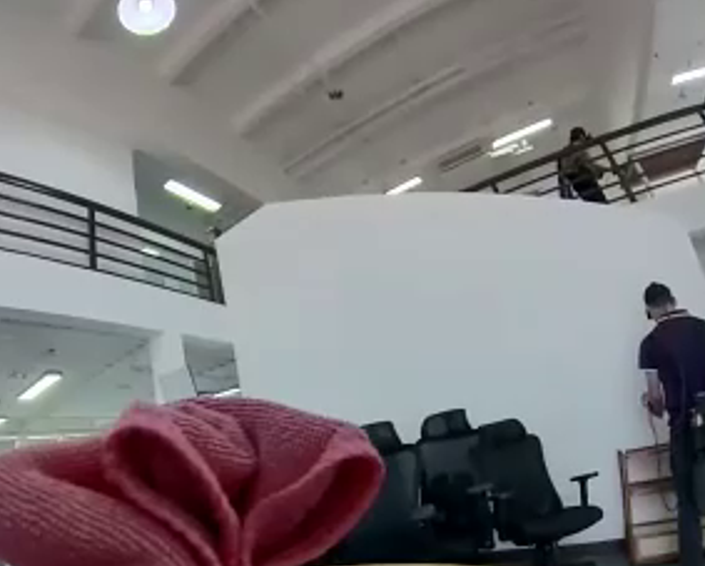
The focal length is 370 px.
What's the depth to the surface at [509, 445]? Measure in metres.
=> 2.53 m or so.
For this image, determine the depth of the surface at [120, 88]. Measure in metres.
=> Around 4.34 m.
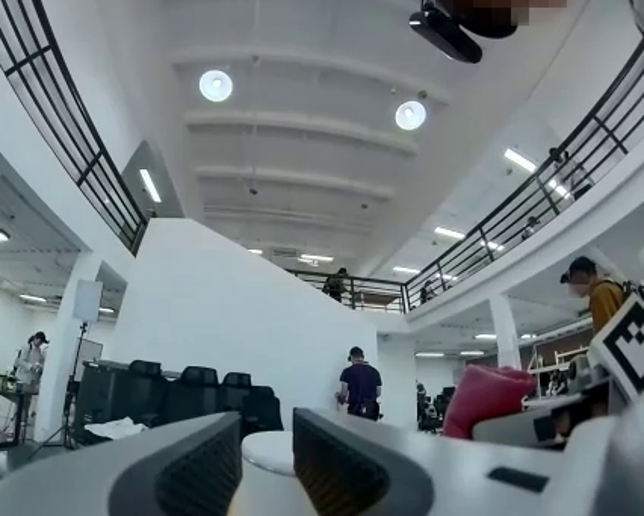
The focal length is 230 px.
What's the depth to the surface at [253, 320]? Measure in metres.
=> 3.16 m or so.
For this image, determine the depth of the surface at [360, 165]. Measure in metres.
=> Around 6.28 m.
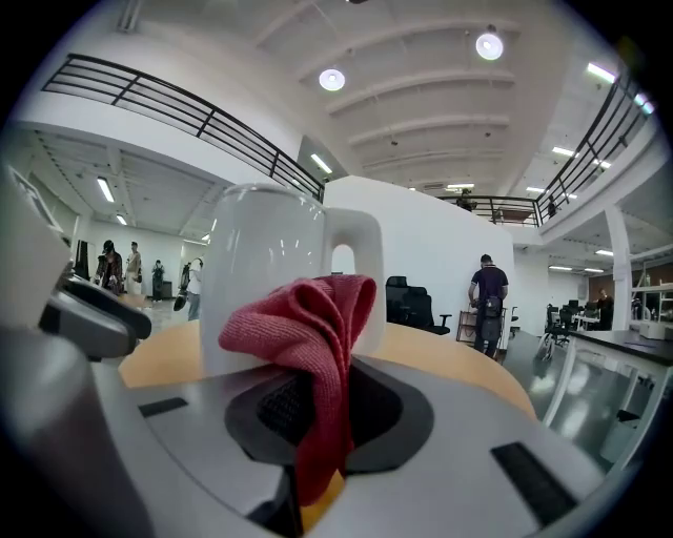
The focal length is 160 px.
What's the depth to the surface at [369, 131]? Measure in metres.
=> 4.37 m or so.
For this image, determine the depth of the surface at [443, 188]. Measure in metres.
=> Around 5.92 m.
